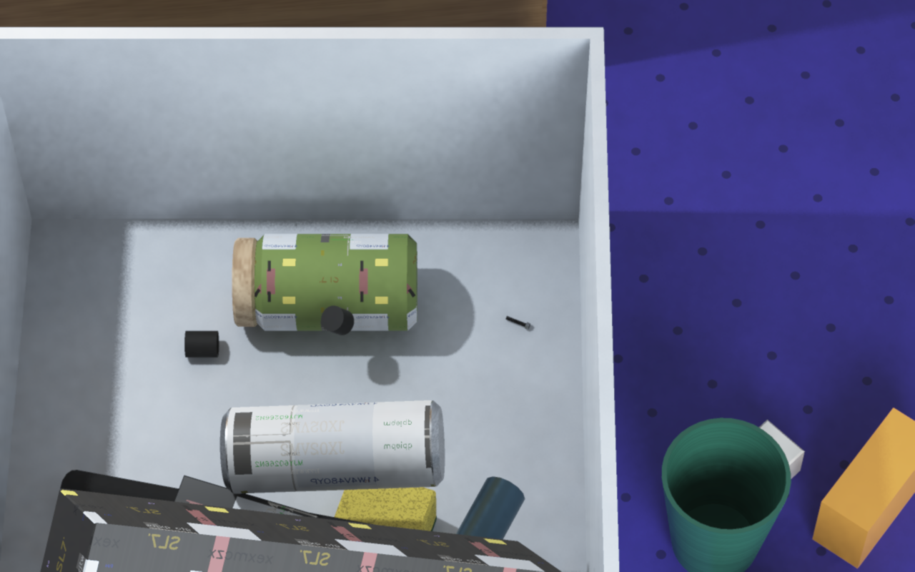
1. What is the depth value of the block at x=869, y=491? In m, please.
Approximately 1.81m.
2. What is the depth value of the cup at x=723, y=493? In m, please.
The camera is 1.86m from the cup at x=723, y=493.
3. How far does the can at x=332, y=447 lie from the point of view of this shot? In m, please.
It's 1.72m away.
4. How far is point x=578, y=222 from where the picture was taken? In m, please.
Around 1.98m.
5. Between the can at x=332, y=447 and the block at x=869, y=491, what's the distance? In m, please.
Straight line: 0.35m.
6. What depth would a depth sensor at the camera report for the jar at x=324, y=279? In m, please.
Approximately 1.88m.
